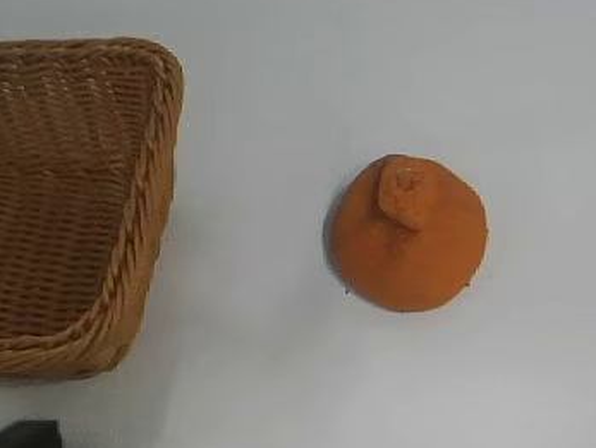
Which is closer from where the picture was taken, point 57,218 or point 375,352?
point 375,352

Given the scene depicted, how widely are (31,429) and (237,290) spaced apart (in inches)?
14.30

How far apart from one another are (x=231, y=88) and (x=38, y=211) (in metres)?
0.139

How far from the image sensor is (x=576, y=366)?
42.3 cm

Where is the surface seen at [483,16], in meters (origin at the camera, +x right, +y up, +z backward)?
(0.120, 0.134, -0.568)

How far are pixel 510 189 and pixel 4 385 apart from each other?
0.950ft

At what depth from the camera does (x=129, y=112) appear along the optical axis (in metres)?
0.497

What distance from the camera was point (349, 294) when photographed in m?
0.466

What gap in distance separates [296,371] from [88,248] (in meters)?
0.139

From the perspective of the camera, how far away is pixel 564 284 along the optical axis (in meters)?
0.449

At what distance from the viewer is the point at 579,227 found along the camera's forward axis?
46.7cm

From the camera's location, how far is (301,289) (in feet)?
1.549

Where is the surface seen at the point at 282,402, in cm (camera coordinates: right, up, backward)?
(-0.8, -8.9, -43.7)

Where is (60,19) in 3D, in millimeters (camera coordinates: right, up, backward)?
(-159, 138, -622)

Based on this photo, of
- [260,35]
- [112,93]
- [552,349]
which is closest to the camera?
[552,349]

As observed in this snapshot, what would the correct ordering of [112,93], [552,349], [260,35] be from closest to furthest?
[552,349]
[112,93]
[260,35]

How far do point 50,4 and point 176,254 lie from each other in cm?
23.8

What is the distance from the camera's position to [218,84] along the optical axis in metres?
0.566

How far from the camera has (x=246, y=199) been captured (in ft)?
1.679

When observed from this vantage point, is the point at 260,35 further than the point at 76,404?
Yes

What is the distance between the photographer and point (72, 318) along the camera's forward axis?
1.556 ft

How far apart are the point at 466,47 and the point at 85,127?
23.6cm

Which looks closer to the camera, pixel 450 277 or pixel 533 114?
pixel 450 277
